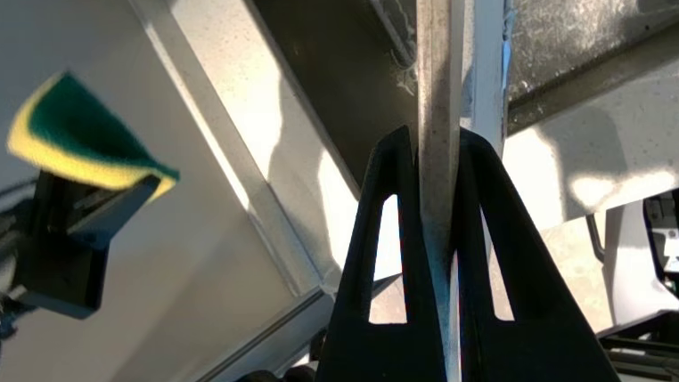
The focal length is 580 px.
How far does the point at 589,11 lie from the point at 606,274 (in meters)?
0.82

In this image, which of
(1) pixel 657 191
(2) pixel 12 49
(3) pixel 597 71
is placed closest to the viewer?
(1) pixel 657 191

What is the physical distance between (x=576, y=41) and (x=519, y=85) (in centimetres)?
10.0

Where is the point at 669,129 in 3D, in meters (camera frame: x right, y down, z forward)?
(0.267, -0.050, 0.450)

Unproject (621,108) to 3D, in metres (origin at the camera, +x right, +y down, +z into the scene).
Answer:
(0.237, -0.070, 0.469)

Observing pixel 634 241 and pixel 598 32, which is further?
pixel 634 241

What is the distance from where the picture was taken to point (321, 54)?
2.983 feet

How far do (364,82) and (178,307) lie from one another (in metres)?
0.45

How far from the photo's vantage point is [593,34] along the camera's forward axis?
2.204 ft

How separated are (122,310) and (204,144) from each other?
282 mm

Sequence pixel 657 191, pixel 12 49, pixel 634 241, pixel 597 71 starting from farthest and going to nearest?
pixel 634 241
pixel 12 49
pixel 597 71
pixel 657 191

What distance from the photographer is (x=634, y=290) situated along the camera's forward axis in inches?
49.54

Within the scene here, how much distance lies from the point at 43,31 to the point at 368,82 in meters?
0.48

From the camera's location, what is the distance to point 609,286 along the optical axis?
4.292 ft

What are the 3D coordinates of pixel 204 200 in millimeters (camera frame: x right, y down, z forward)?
(-200, 13, 872)

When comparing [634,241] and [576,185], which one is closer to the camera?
[576,185]

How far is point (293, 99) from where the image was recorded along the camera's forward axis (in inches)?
33.76

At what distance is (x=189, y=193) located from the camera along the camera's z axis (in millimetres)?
861

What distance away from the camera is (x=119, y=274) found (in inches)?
30.23

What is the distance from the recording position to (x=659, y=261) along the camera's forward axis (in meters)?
1.18

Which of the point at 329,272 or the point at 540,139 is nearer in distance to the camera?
the point at 540,139

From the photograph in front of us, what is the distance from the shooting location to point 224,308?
838mm

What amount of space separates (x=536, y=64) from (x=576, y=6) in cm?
9.0
